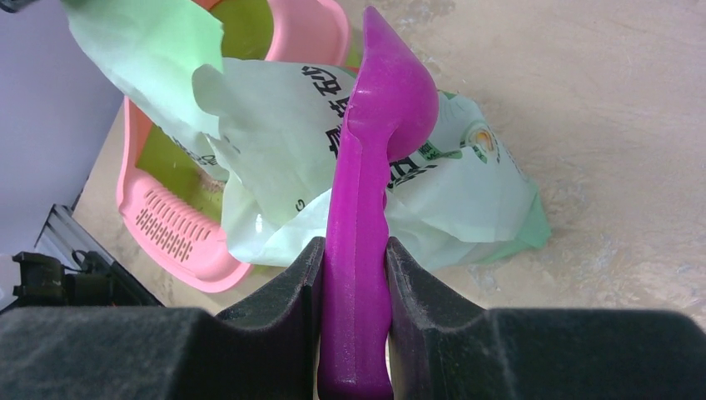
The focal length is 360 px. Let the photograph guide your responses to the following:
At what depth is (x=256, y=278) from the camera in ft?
1.541

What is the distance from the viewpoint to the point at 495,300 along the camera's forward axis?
33.8 centimetres

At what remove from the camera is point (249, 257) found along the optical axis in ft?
0.657

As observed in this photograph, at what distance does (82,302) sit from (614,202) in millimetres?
694

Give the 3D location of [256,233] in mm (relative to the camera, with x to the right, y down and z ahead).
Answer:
(-57, 15, 200)

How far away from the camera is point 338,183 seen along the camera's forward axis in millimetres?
140

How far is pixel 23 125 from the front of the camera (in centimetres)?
66.0

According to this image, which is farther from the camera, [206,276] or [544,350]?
[206,276]

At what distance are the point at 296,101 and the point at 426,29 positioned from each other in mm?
291

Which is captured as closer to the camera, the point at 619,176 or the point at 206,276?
the point at 619,176

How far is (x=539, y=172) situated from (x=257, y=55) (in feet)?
1.402

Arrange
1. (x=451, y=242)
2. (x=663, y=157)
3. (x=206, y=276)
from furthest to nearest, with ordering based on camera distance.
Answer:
(x=206, y=276), (x=663, y=157), (x=451, y=242)

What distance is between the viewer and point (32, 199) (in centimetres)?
71.1

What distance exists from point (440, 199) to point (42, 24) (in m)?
0.797

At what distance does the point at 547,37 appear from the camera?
0.365 m

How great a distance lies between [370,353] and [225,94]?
142 millimetres

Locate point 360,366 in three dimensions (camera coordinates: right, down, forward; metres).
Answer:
(0.000, 0.044, 0.099)

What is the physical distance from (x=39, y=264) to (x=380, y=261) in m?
0.589

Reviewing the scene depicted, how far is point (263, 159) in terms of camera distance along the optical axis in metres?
0.190

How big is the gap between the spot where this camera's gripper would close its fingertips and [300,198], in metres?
0.065

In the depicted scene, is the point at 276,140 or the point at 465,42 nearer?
the point at 276,140

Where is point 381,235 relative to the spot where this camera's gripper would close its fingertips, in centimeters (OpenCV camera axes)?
(0.9, -0.5, -2.2)

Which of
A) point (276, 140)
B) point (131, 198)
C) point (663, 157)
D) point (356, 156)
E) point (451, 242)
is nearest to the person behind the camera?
point (356, 156)

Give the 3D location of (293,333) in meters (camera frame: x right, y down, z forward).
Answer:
(-0.012, 0.024, 0.067)

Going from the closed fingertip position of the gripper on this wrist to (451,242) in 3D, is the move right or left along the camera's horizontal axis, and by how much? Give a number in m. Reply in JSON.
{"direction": "right", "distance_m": 0.063}

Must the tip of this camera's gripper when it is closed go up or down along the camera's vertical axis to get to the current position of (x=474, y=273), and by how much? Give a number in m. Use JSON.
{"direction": "down", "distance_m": 0.051}

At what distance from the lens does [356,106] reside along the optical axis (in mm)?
161
